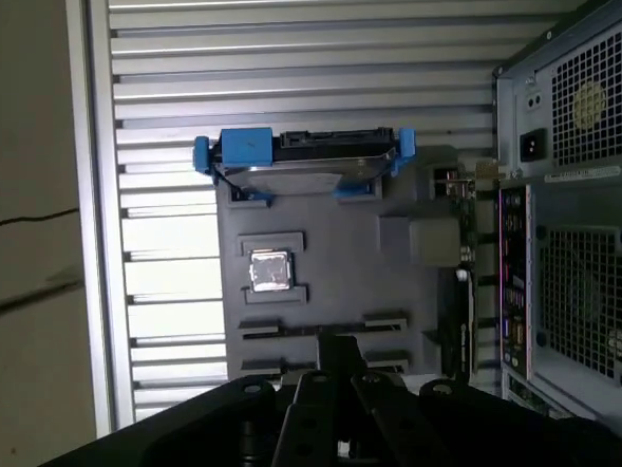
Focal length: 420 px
(1) Estimate the true distance between the spot at pixel (x=330, y=429) and the spot at pixel (x=495, y=287). Measure in centimetres. Return JSON.
Solution: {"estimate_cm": 34.3}
(2) How far from the camera would you say the spot at pixel (x=495, y=287) is? Measure in centimetres. Return JSON.
Solution: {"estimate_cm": 38.6}
(3) distance the spot at pixel (x=50, y=432) and the spot at pixel (x=351, y=110)
Measure in centimetres. Return JSON.
Solution: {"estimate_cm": 130.3}
(4) Depth of the spot at pixel (x=170, y=235) from the viewer? Measure in centimetres. Return JSON.
Solution: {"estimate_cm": 37.4}
(5) depth from camera for the spot at pixel (x=50, y=432)
Measure in centimetres. Return JSON.
Solution: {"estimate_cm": 116.8}
(6) Please verify whether the lens is less than 16 cm from the spot at pixel (x=330, y=429). Return JSON.
Solution: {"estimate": true}
(7) How far apart, point to point, are the spot at pixel (x=170, y=235) and the spot at pixel (x=101, y=103)? Measure in centimetres. Return JSON.
Solution: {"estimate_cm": 13.2}
(8) Estimate the camera's range to the spot at pixel (x=351, y=110). Measure in centimetres. Return JSON.
Solution: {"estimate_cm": 37.5}
